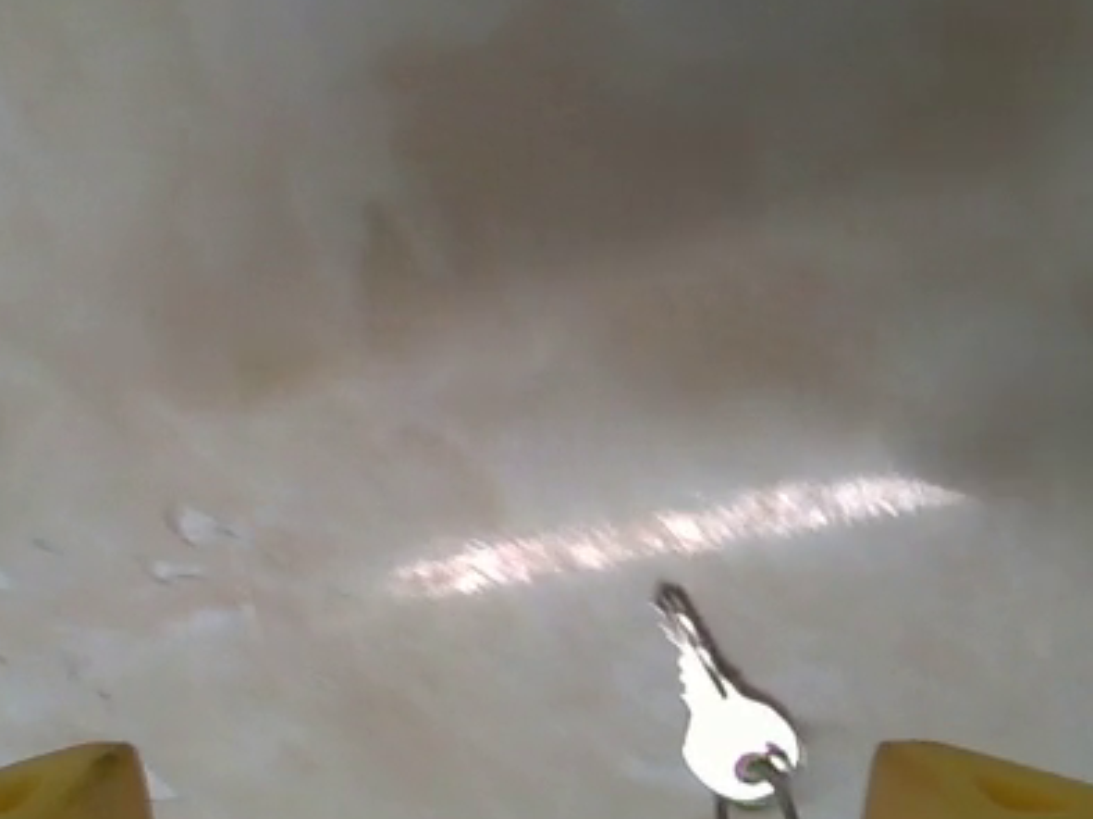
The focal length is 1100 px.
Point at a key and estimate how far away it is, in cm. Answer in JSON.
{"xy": [728, 728], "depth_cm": 14.1}
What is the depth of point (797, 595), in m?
0.132
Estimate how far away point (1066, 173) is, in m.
0.106
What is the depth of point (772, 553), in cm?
13.1
